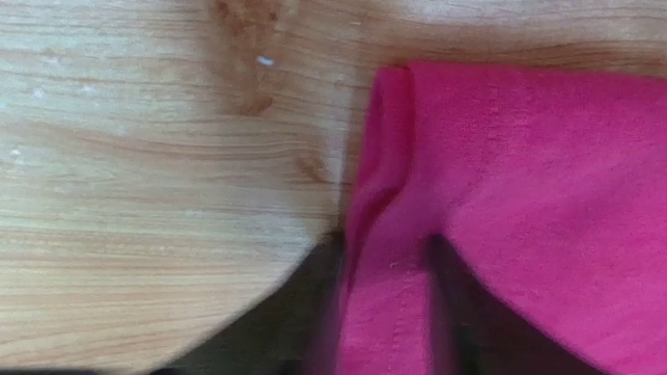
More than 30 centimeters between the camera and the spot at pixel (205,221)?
no
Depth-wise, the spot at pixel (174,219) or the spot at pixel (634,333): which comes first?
the spot at pixel (174,219)
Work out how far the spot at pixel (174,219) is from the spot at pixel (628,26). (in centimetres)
9.7 centimeters
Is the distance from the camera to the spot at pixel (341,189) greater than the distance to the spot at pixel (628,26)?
yes
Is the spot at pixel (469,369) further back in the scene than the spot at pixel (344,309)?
no
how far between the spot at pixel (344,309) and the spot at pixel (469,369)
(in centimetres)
8.2 centimeters
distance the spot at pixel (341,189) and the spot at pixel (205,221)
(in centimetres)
2.9 centimeters
